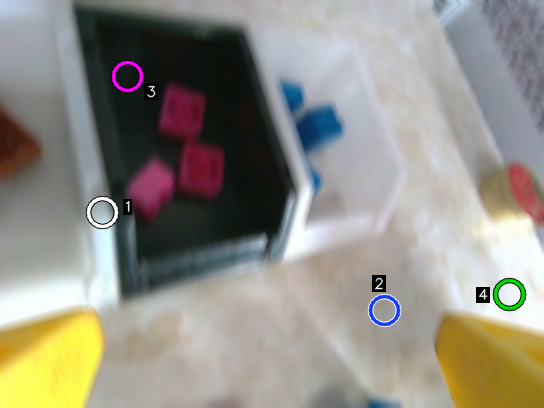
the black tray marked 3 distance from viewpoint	26.1 centimeters.
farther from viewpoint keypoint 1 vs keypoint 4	Keypoint 4.
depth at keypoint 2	33.7 centimeters.
